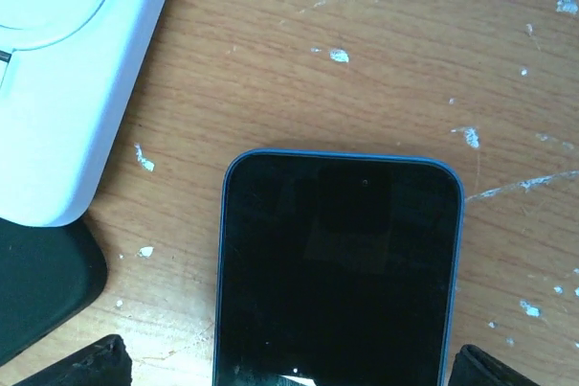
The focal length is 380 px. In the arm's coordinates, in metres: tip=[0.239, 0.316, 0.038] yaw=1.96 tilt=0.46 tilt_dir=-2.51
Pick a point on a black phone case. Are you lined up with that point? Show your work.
Black phone case: pixel (41, 273)
Spot straight below the gripper: (300, 332)
Offset right in the picture ≈ -0.085 m
Offset up in the picture ≈ 0.017 m
Picture right, in the arm's axes = (cos(yaw), sin(yaw)) = (cos(1.96), sin(1.96)) = (-0.379, 0.925)
Picture up, in the arm's axes = (-sin(yaw), cos(yaw)) = (-0.925, -0.379)
Move = offset right × picture right + offset up × picture up = -0.085 × (-0.379, 0.925) + 0.017 × (-0.925, -0.379) = (0.016, -0.085) m
New position = tip + move = (0.239, 0.316) + (0.016, -0.085) = (0.255, 0.231) m
Length of the move = √(0.016² + (-0.085)²) = 0.086 m
Lined up (within 0.02 m)? 0.086 ≥ 0.02, so no
